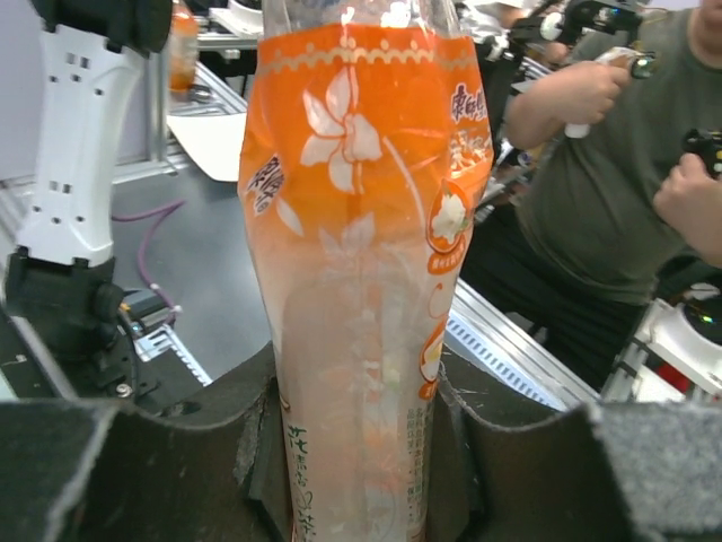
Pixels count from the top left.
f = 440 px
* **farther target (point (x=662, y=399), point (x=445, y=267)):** point (x=662, y=399)
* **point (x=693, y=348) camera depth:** 768 millimetres
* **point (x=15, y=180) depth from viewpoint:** 632 millimetres
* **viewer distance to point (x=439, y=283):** 88 millimetres
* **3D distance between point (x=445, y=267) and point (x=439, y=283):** 4 millimetres
